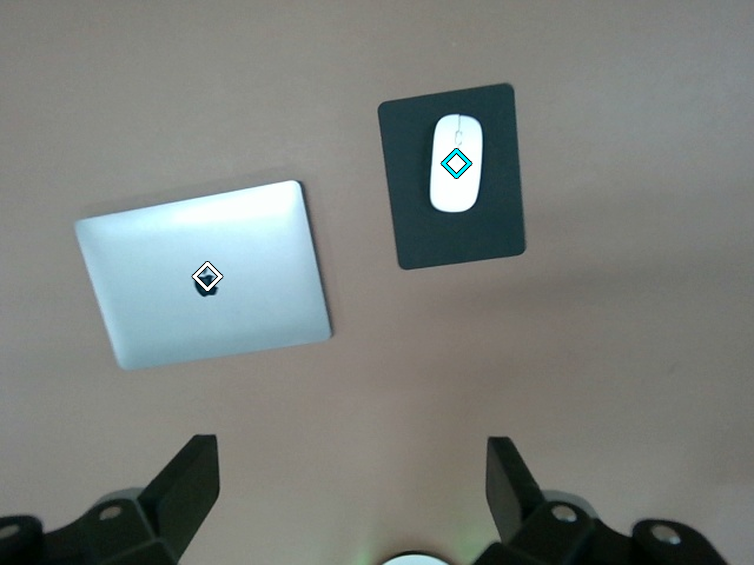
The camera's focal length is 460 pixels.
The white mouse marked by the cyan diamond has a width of 6.0 centimeters.
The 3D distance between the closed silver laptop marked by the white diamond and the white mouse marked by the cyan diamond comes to 34.9 centimeters.
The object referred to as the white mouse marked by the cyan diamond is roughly 11.5 centimeters long.
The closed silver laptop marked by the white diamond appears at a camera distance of 59.9 centimeters.
